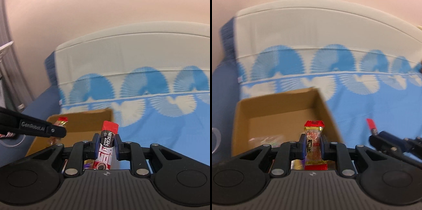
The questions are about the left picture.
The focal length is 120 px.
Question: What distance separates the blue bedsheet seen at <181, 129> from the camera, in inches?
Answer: 16 in

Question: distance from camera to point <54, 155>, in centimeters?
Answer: 7 cm

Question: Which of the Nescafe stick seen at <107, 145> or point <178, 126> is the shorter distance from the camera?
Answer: the Nescafe stick seen at <107, 145>

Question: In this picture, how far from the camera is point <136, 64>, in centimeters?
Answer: 60 cm

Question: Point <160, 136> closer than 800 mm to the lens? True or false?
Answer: true

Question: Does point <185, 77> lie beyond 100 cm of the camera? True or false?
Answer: false

